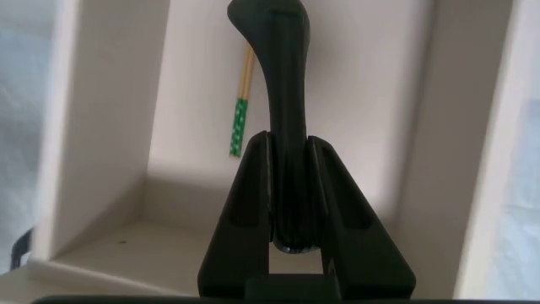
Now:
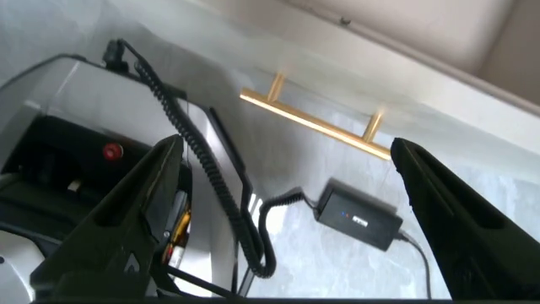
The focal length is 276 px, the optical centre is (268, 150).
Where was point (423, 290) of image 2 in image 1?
out of view
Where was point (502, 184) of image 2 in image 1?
[531, 235]
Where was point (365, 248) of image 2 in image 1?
out of view
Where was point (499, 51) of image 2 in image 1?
[403, 206]
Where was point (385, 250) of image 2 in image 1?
out of view
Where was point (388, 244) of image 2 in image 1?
out of view
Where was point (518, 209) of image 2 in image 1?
out of view
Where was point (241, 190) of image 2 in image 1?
out of view
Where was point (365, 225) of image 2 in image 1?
out of view
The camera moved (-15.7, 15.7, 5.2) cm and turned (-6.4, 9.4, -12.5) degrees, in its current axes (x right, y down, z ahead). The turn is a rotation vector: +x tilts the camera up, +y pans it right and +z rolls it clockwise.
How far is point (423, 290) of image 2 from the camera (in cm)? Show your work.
In image 1: out of view, so can't triangulate
Depth ≈ 74.4 cm
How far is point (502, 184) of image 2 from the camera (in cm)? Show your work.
In image 1: (531, 235)
Lens distortion: small
With the camera's turn undone = (531, 235) rotated by (6.4, -9.4, 12.5) degrees = (432, 236)
Parallax in x = 432 - 502 = -70 px
Pixels from centre = 432 - 268 = 164 px
Depth = (focal length × move right - pixels from centre × move ahead) / parallax = (276 × (-15.7) - 164 × 5.2) / (-70) = (-4333.2 - 852.8) / (-70) = -5186 / (-70) = 74.1 cm
